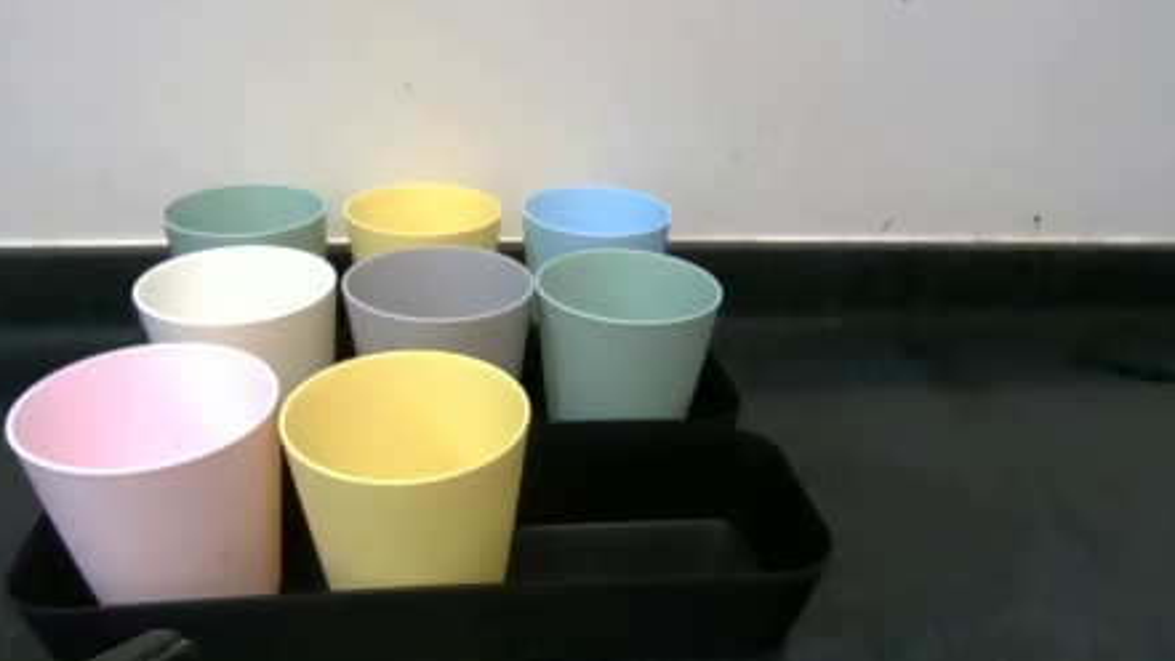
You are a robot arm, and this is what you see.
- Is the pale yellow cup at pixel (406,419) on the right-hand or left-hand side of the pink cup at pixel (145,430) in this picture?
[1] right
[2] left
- [1]
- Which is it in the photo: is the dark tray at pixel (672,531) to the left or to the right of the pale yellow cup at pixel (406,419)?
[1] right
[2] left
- [1]
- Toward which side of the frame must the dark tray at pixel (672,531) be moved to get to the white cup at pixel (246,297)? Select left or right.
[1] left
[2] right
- [1]
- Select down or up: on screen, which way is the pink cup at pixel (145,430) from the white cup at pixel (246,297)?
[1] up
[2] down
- [2]
